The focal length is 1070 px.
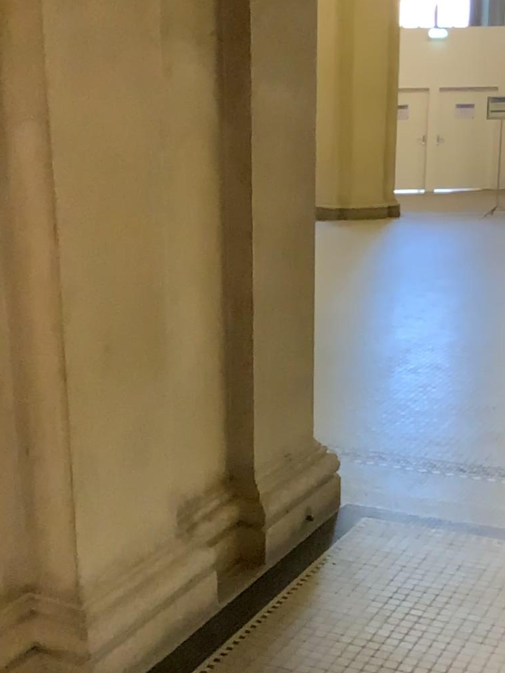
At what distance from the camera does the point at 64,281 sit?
2758 mm

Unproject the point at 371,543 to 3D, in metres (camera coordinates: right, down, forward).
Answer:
(0.44, 0.77, 3.90)

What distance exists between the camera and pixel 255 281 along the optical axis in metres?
3.73

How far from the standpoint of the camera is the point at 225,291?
3.71 metres

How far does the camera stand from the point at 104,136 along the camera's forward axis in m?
2.84

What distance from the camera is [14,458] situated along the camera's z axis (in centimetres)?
282

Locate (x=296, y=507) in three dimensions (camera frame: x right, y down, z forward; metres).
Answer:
(0.16, 0.63, 3.88)

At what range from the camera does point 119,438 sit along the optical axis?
3.02 m

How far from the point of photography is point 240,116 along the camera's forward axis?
362 cm

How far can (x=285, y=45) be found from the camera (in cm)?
364

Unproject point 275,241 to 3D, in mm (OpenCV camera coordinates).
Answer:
(80, -327, 3758)

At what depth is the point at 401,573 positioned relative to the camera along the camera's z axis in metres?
3.64
